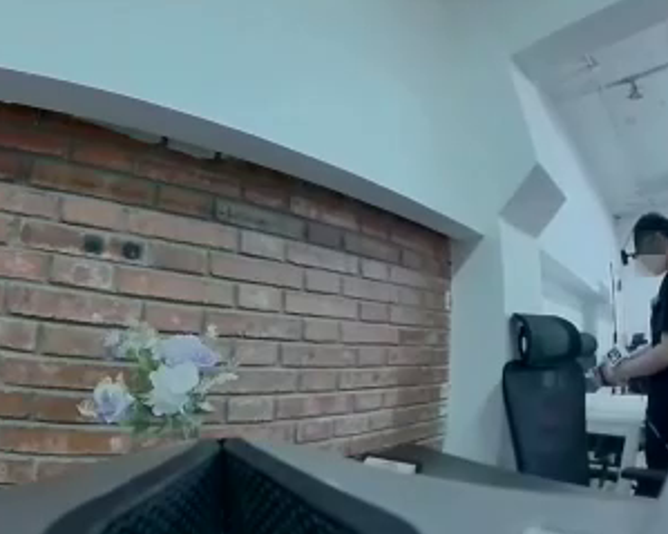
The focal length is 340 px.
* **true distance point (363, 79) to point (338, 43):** 10.5 centimeters
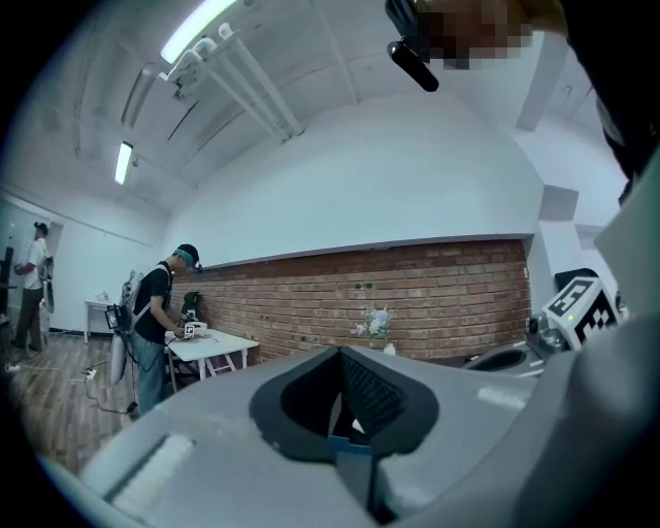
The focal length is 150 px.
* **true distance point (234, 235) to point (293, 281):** 73.9 centimeters
